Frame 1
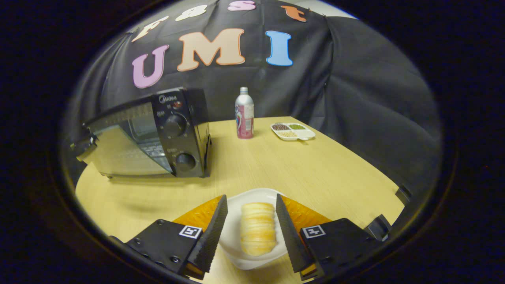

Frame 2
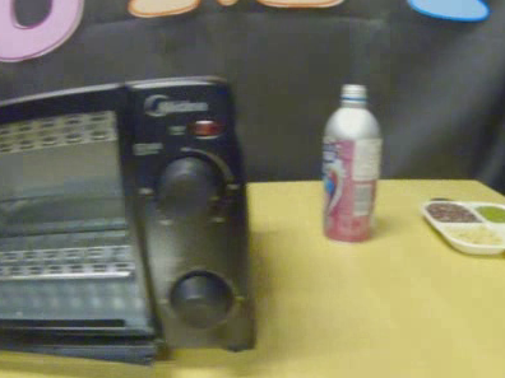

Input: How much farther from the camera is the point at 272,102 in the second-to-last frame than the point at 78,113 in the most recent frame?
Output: 50.3 centimetres
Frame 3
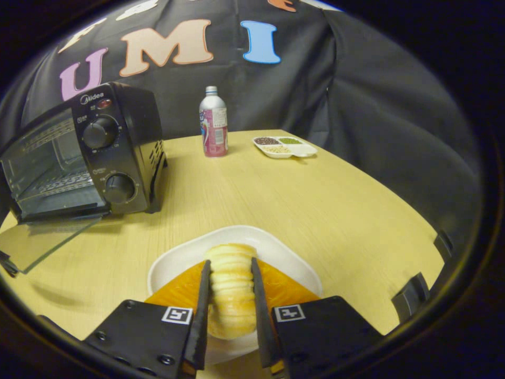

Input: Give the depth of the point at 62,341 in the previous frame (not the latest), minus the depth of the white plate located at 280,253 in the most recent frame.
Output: 8.7 centimetres
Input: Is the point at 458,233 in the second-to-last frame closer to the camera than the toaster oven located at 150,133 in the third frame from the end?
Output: no
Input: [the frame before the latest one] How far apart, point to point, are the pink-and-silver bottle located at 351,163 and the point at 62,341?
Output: 36.3 centimetres
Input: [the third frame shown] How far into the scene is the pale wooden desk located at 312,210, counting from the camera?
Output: 25.3 centimetres
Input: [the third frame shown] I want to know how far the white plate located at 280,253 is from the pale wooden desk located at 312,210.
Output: 11.3 centimetres
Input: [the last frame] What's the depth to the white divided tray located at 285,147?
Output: 45.2 centimetres
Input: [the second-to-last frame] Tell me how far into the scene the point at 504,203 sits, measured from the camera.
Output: 63.9 centimetres
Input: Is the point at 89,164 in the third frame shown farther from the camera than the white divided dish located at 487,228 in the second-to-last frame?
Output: no
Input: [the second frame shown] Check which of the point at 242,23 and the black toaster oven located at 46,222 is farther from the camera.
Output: the point at 242,23
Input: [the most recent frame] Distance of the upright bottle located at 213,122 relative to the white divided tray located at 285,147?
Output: 20.1 centimetres
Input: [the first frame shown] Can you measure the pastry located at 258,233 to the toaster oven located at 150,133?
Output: 46.8 centimetres
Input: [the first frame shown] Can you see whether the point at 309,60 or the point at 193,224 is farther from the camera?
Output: the point at 309,60
